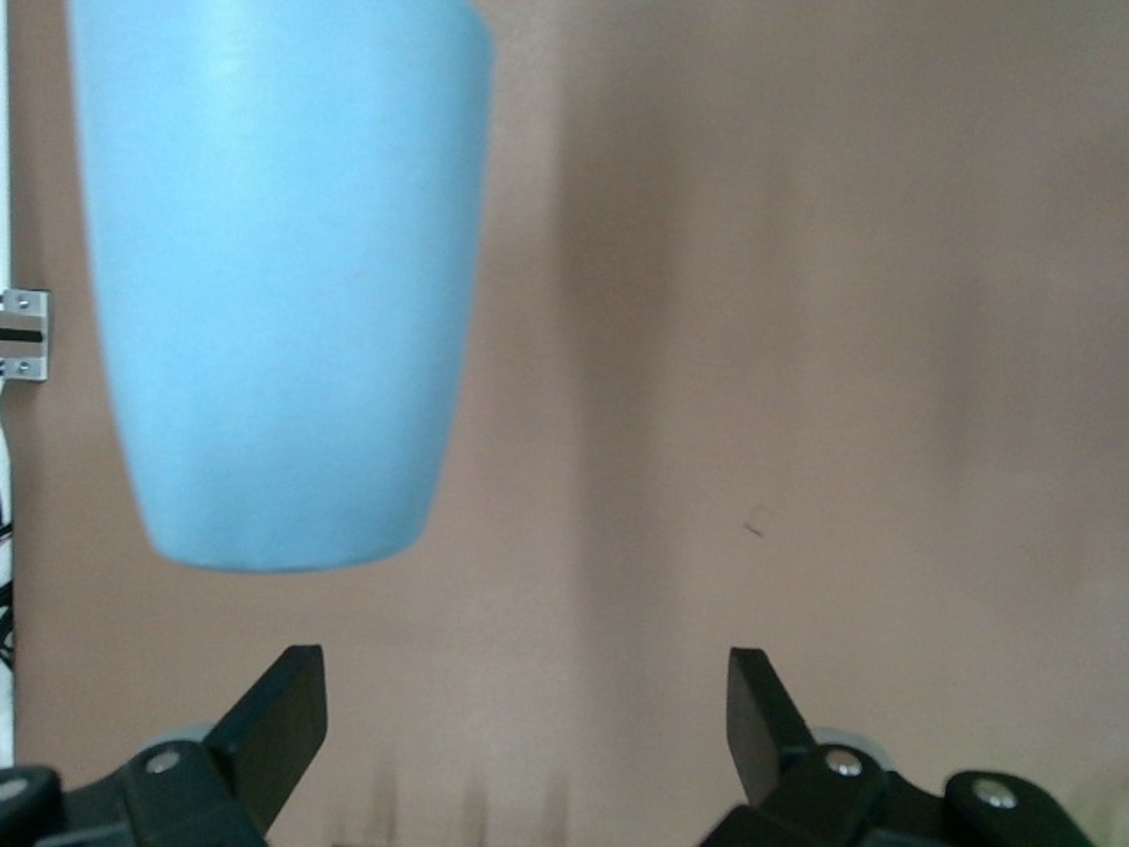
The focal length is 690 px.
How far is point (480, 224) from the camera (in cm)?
58.0
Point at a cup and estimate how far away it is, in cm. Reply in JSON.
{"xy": [284, 284], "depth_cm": 17.5}
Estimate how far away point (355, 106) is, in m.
0.178
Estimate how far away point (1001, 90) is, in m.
0.546
